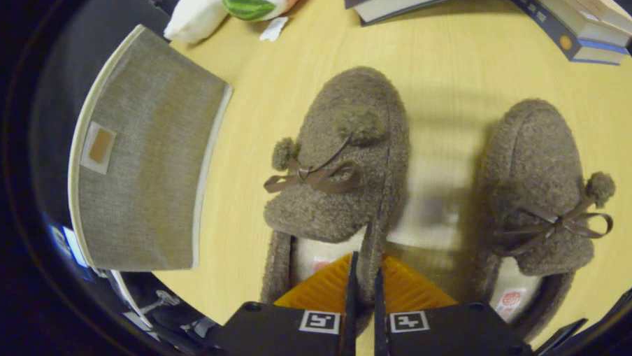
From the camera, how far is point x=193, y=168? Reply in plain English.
The range from the camera to point x=193, y=168 is 0.244 meters.
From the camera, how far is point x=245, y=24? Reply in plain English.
The range from the camera to point x=245, y=24 is 0.319 meters.
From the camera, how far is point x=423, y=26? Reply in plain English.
The range from the camera to point x=423, y=26 is 0.182 meters.
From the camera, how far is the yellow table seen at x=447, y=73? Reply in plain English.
The range from the camera to the yellow table seen at x=447, y=73 is 0.165 meters.
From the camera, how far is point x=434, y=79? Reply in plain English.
The range from the camera to point x=434, y=79 is 0.169 meters.
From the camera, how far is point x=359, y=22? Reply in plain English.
The range from the camera to point x=359, y=22 is 0.217 meters.
